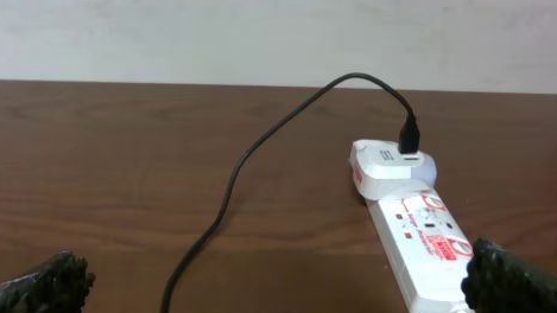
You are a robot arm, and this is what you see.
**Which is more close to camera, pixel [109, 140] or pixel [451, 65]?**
pixel [109, 140]

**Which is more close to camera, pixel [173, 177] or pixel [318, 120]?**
pixel [173, 177]

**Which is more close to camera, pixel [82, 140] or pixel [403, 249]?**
pixel [403, 249]

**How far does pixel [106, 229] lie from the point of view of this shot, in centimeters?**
33.7 centimetres

